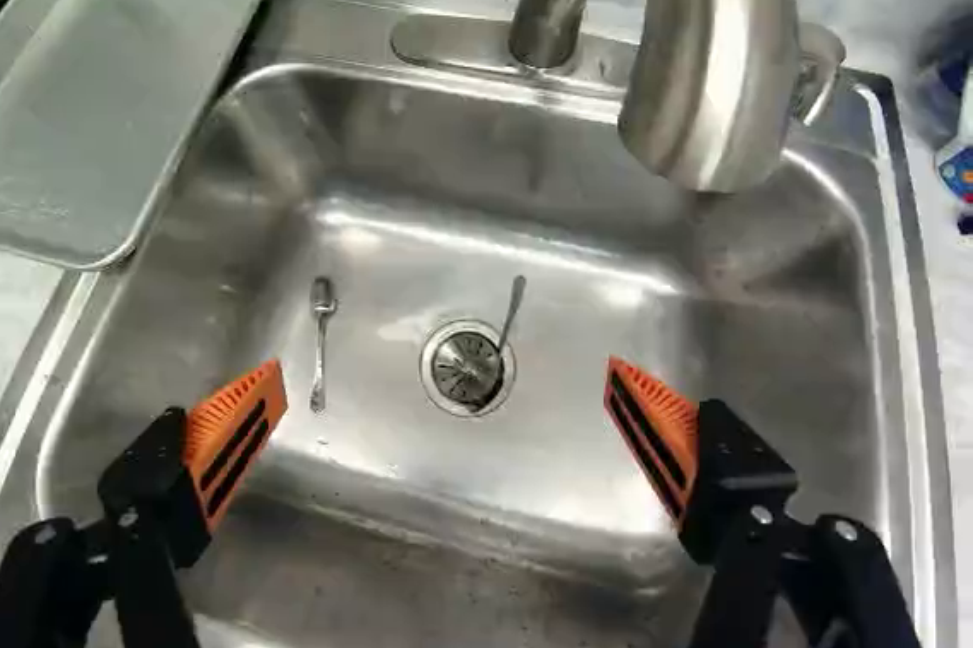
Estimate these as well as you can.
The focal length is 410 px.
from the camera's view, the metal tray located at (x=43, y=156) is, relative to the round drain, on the left.
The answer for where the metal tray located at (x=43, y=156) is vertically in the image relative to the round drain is up.
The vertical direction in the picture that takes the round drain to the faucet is up.
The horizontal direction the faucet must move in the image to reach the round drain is left.
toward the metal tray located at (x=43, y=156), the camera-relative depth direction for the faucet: farther
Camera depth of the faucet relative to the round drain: closer.
